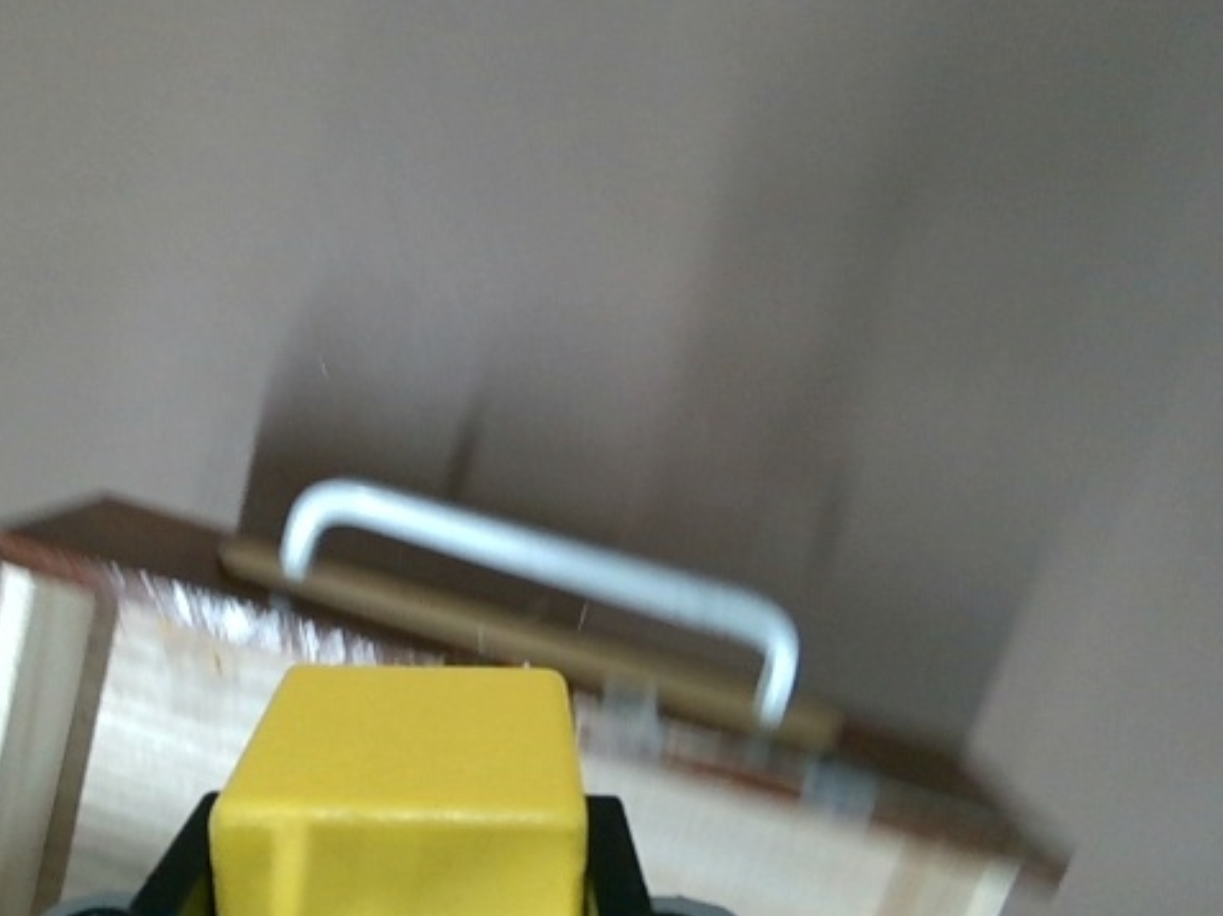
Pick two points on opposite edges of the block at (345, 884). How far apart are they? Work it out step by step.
Physical size: about 5.1 cm
Opposite edges: (213, 884), (589, 884)
Size in the image = 589 - 213 = 376 px
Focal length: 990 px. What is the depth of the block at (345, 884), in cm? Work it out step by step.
Depth = focal length * physical size / size in the image = 990 * 5.1 / 376 = 13.4 cm
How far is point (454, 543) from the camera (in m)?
0.31
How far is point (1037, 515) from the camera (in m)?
0.43
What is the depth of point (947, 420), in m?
0.43
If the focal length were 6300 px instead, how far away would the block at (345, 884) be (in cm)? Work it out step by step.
Depth = focal length * physical size / size in the image = 6300 * 5.1 / 376 = 85.5 cm
